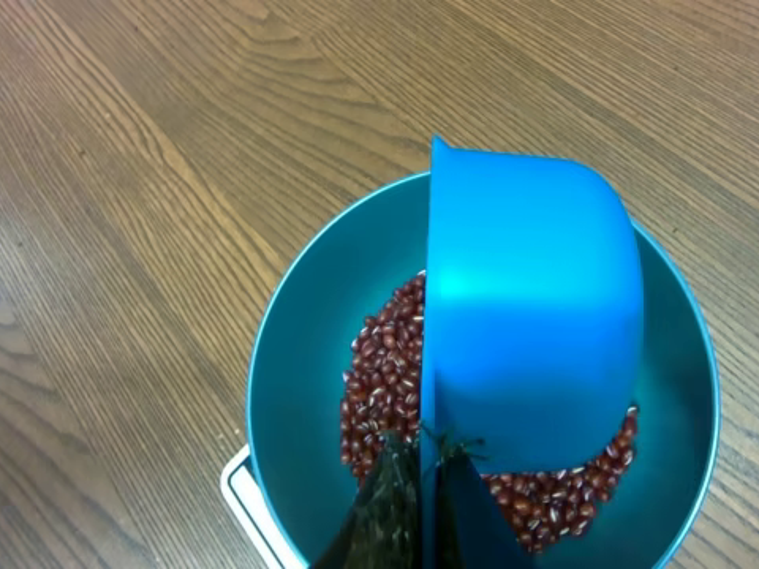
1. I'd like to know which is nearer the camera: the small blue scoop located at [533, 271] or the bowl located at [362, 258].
small blue scoop
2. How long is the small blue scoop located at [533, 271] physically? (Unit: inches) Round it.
3
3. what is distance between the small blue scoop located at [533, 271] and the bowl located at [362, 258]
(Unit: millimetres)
145
